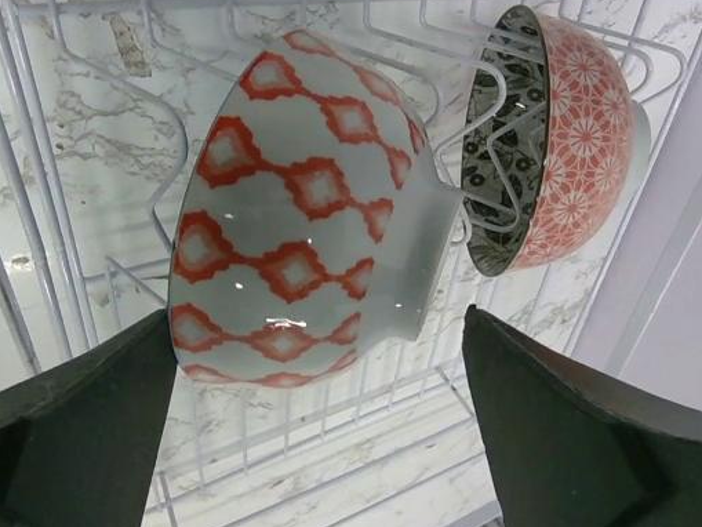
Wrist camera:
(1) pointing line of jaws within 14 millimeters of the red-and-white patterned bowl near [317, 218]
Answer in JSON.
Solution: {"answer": false}
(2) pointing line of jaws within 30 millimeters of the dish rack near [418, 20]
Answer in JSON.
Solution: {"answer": false}
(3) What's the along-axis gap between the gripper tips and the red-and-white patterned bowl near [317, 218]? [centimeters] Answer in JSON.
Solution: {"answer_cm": 0.8}
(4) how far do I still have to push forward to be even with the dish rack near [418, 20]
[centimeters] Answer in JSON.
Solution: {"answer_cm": 17.9}
